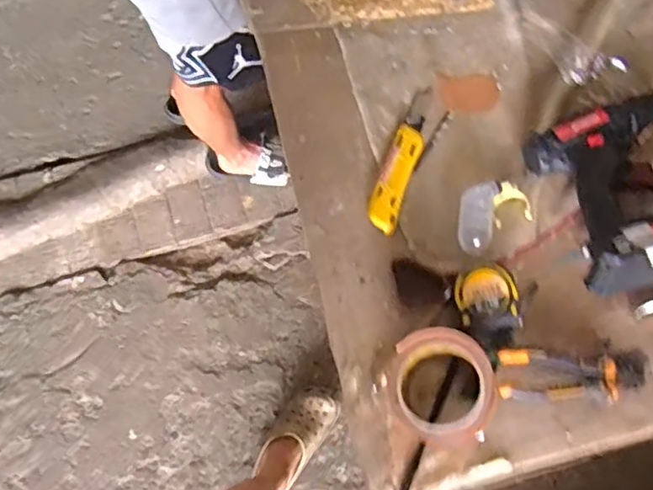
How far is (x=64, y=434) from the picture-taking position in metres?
1.40

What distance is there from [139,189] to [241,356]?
19.25 inches

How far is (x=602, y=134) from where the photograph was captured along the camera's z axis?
25.99 inches

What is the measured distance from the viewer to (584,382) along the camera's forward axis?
614mm

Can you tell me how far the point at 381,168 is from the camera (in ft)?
2.36

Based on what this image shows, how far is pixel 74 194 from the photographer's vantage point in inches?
62.46

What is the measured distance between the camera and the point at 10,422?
141.8 cm

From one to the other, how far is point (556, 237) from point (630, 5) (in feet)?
1.09

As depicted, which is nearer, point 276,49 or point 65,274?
point 276,49

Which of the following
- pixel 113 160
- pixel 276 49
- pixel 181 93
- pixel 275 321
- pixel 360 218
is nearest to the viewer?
pixel 360 218

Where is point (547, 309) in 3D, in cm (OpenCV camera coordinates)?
(24.2, 7.0, 66.7)

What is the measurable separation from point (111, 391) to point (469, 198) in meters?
1.05

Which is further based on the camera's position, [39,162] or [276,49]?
[39,162]

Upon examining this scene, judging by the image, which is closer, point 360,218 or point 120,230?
point 360,218

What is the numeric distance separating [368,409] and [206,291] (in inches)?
36.66

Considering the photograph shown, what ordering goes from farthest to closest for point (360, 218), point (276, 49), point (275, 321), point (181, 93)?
1. point (275, 321)
2. point (181, 93)
3. point (276, 49)
4. point (360, 218)

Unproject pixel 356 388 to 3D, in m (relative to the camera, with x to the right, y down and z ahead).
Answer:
(0.031, 0.149, 0.643)

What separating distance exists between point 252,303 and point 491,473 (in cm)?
94.8

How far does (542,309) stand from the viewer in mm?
669

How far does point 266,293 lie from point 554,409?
941 mm

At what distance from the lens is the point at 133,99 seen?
173.3cm

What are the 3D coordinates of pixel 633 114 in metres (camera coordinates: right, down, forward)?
(0.352, -0.150, 0.696)

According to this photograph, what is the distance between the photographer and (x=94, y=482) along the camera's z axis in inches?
53.63
